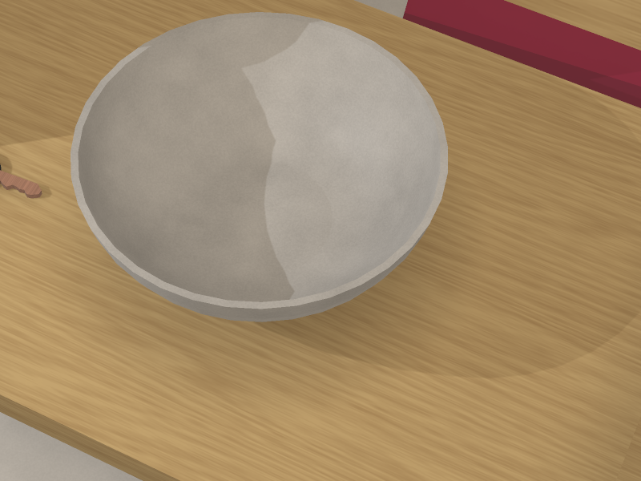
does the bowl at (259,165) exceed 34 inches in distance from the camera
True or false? false
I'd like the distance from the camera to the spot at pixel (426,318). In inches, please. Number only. 24.5
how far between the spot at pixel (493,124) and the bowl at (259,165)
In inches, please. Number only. 4.2
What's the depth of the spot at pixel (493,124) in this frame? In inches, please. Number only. 26.8
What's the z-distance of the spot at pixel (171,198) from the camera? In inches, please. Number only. 25.5
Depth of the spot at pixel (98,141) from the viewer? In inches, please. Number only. 24.6
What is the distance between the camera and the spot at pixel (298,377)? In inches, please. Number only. 23.8
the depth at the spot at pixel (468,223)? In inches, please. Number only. 25.6
